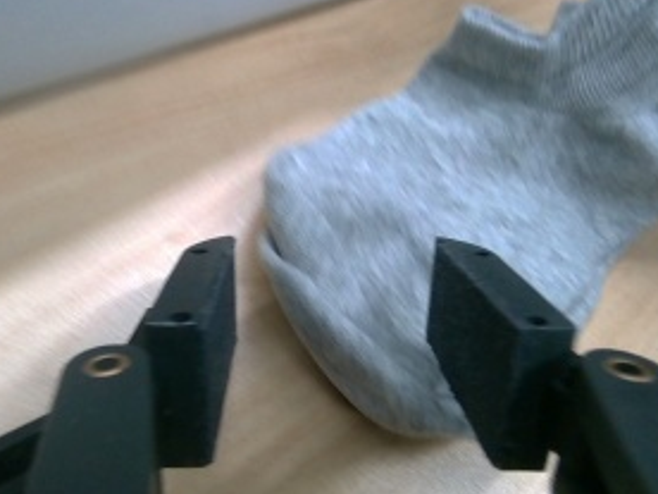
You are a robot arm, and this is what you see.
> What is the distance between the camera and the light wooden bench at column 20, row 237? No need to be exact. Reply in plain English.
It's 11 cm away.
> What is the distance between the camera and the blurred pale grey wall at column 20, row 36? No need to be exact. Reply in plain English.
It's 11 cm away.
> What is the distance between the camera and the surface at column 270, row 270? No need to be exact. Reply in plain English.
It's 10 cm away.
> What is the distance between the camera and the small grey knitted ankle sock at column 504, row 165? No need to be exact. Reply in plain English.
It's 15 cm away.
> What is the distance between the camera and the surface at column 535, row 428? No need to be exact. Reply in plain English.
It's 7 cm away.
